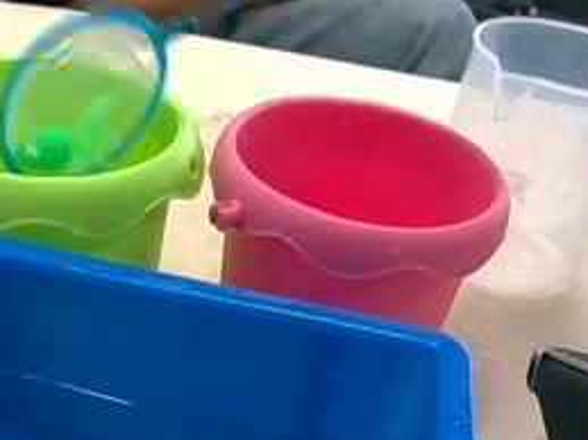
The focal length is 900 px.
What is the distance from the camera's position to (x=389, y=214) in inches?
15.18

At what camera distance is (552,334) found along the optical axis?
0.432 meters

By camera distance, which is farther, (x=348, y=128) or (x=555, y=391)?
(x=348, y=128)

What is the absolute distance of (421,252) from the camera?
298mm

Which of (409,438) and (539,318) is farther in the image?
(539,318)

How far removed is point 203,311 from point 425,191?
0.135 meters

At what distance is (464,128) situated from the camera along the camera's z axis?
0.409 metres

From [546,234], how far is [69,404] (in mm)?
241

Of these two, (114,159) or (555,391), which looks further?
(114,159)

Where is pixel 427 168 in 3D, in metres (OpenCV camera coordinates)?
(0.053, -0.020, 0.371)

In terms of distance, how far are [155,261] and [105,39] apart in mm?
87

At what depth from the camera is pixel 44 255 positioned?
10.95 inches

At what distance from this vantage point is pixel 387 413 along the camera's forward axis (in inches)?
10.74

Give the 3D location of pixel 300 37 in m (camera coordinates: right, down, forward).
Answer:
(0.004, -0.194, 0.987)

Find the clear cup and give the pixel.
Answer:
(557, 146)

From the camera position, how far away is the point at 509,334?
426 millimetres

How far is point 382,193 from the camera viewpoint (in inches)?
15.15

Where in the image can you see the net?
(85, 89)

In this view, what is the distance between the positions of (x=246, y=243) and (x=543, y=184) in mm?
157
